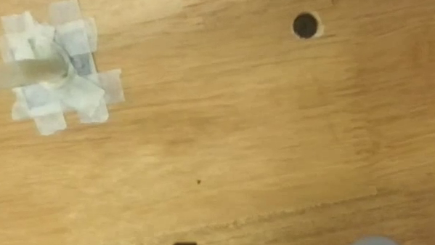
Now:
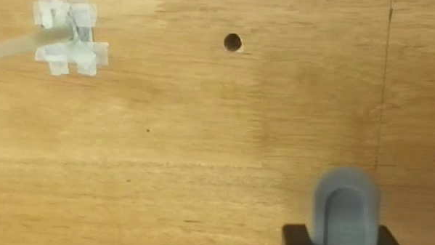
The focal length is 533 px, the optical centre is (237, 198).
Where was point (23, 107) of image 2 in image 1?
[4, 194]
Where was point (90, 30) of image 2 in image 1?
[90, 57]
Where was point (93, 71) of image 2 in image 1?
[103, 116]
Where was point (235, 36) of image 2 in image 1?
[308, 15]
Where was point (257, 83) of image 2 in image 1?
[351, 74]
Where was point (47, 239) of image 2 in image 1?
out of view
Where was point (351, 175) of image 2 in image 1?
moved
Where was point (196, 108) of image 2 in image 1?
[266, 132]
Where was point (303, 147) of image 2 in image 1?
[432, 149]
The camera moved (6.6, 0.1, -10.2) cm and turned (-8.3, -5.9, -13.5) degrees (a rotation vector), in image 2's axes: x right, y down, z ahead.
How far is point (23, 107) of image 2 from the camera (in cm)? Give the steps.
In image 1: (4, 194)
Lens distortion: small
With the camera's turn undone = (4, 194) rotated by (8.3, 5.9, 13.5) degrees = (79, 71)
Shift in x = 79 - 23 = 56 px
Pixels from centre = 79 - 237 = -158 px
Depth = (focal length * move right - pixels from centre * move ahead) / shift = (533 * 6.6 - (-158) * (-10.2)) / 56 = (3517.8 - 1611.6) / 56 = 1906.2 / 56 = 34.0 cm
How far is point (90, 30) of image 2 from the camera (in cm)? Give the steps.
In image 1: (90, 57)
Lens distortion: small
With the camera's turn undone = (90, 57) rotated by (8.3, 5.9, 13.5) degrees = (188, -51)
Shift in x = 188 - 90 = 98 px
Pixels from centre = 188 - 237 = -49 px
Depth = (focal length * move right - pixels from centre * move ahead) / shift = (533 * 6.6 - (-49) * (-10.2)) / 98 = (3517.8 - 499.8) / 98 = 3018 / 98 = 30.8 cm
